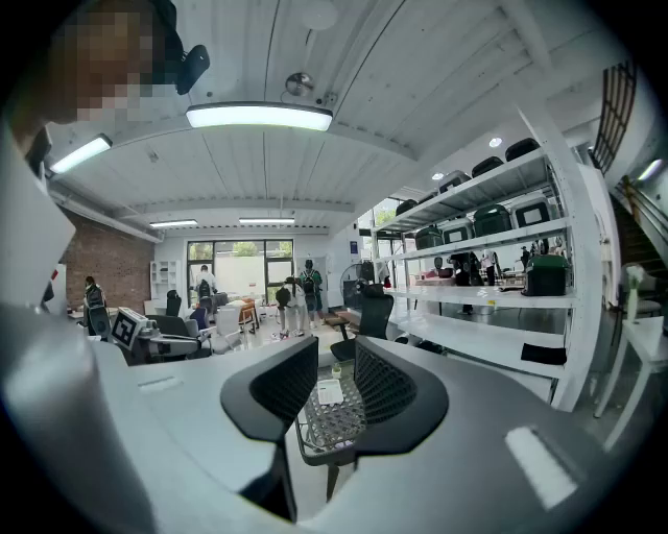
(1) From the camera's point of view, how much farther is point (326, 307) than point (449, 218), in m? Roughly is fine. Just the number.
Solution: 3.2
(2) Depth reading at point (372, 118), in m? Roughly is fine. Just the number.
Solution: 1.3
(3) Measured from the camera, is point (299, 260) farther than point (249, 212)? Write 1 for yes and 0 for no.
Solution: 1
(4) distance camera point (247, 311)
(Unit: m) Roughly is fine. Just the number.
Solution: 2.9
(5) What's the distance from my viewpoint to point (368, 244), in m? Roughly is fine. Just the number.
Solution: 6.1
